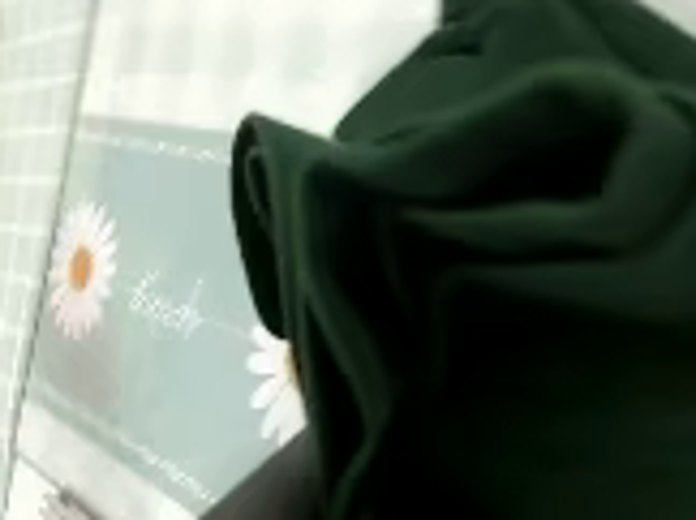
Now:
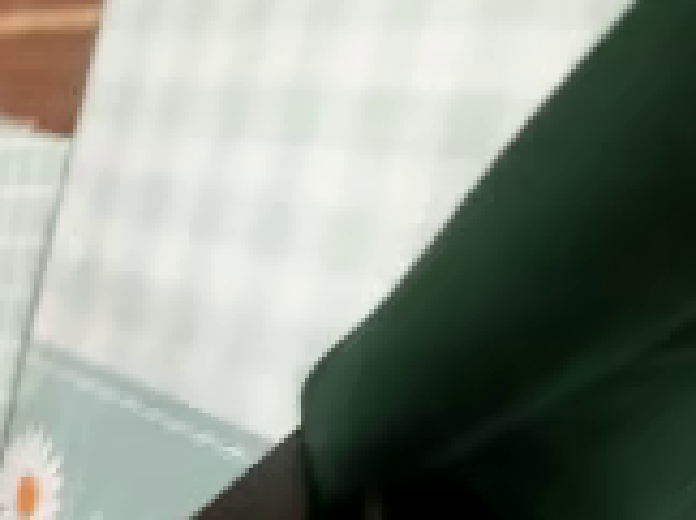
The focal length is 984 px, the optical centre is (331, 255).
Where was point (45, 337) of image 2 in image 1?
[90, 113]
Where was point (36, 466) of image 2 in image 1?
[88, 238]
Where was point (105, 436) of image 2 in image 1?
[155, 188]
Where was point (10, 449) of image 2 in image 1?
[63, 228]
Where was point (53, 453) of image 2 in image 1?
[105, 221]
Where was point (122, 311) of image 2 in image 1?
[167, 59]
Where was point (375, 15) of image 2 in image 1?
out of view
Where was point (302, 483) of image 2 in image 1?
on the gripper
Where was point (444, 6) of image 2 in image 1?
out of view
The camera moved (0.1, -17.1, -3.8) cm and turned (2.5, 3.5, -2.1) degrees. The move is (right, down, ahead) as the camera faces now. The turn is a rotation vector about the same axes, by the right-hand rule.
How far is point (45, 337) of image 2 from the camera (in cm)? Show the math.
Same point in image 1: (90, 113)
Lens distortion: small
Corrected for the turn = (90, 113) rotated by (-2.5, -3.5, 2.1) degrees = (31, 145)
Parallax in y = 145 − 337 = -192 px
Pixels from centre = 145 − 255 = -110 px
Depth = (focal length × move down − pixels from centre × move ahead) / parallax = (984 × (-17.1) − (-110) × (-3.8)) / (-192) = (-16826.4 − 418) / (-192) = -17244.4 / (-192) = 89.8 cm
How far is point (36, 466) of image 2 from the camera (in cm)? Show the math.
Same point in image 1: (88, 238)
Lens distortion: small
Corrected for the turn = (88, 238) rotated by (-2.5, -3.5, 2.1) degrees = (23, 271)
Parallax in y = 271 − 466 = -195 px
Pixels from centre = 271 − 255 = 16 px
Depth = (focal length × move down − pixels from centre × move ahead) / parallax = (984 × (-17.1) − 16 × (-3.8)) / (-195) = (-16826.4 − (-60.8)) / (-195) = -16765.6 / (-195) = 86.0 cm
